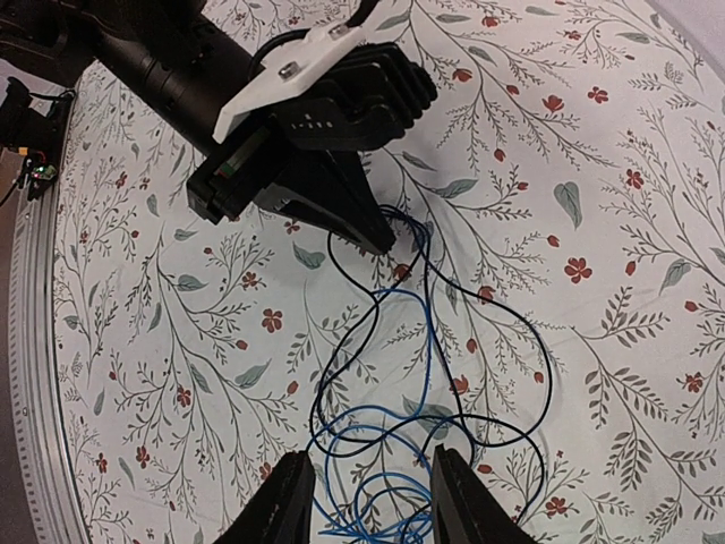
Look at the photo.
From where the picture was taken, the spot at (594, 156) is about 0.224 metres away.
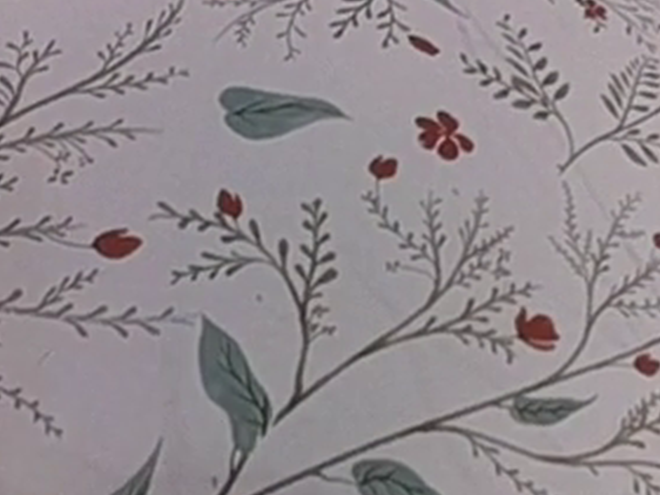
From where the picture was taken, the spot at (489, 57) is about 0.238 metres away.
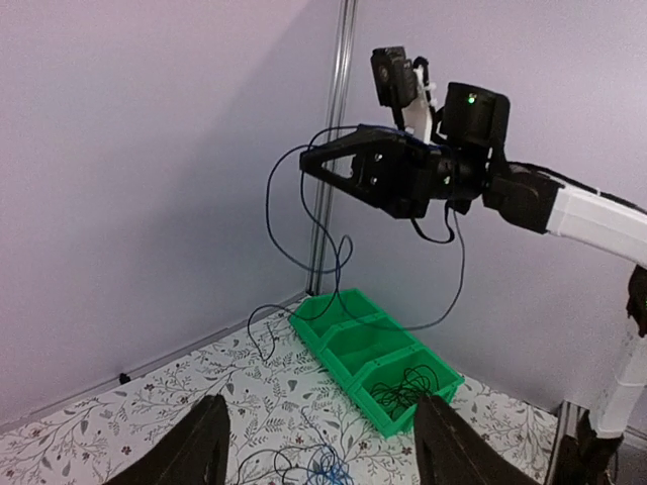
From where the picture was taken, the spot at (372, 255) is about 0.851 metres away.
